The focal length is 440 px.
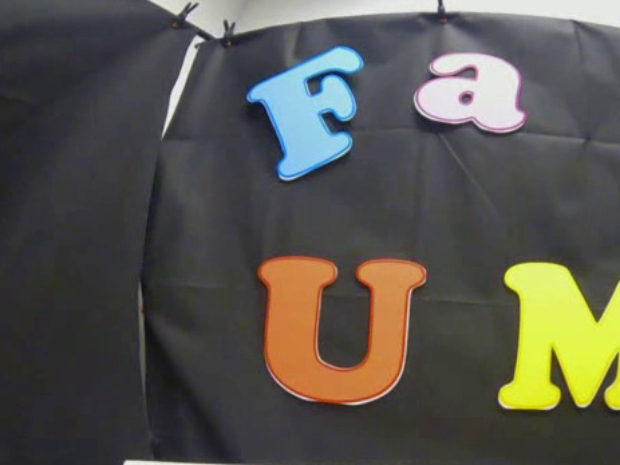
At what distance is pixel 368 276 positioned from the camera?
746mm

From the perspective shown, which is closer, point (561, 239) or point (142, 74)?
point (561, 239)

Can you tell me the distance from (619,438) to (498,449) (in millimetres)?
222

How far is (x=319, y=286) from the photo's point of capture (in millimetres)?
767

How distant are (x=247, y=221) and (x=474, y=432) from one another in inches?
24.11

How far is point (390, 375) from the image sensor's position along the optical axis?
2.230ft

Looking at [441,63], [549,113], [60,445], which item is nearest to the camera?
[60,445]

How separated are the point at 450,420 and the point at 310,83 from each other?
82.0 cm

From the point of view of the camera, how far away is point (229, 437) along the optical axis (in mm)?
720

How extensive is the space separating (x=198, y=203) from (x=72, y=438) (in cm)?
56.6

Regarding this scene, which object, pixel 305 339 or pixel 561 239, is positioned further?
pixel 305 339

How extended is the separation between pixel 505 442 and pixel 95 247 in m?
0.834

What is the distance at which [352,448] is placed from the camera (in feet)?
2.137

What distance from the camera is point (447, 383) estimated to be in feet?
2.105

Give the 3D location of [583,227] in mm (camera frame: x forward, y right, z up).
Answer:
(634, 464, 32)

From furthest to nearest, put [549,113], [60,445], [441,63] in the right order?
[441,63], [549,113], [60,445]

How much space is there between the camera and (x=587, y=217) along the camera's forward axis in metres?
0.635

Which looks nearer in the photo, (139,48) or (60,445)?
(60,445)

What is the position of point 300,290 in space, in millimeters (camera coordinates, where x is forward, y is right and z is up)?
(774, -18, -118)

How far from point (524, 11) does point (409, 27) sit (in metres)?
0.273

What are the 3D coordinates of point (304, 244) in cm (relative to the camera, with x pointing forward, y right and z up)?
(80.1, -1.0, -2.5)

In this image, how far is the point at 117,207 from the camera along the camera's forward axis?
30.92 inches

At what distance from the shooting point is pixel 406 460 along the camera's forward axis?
0.612m
